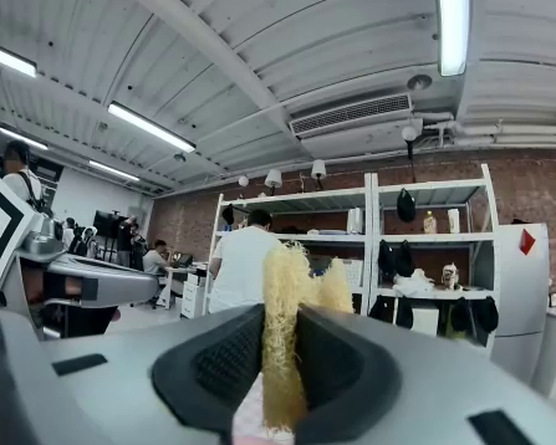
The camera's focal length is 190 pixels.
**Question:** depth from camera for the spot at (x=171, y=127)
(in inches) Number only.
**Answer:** 94.6

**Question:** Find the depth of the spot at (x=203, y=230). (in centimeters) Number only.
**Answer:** 364.3

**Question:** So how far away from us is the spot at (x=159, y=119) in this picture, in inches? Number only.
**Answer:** 87.7

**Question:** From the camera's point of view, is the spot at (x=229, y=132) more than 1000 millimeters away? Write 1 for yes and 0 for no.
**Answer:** 1

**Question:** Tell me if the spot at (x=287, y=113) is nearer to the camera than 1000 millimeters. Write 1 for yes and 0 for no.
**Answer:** 0

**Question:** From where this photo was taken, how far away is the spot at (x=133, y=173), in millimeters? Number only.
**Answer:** 3749

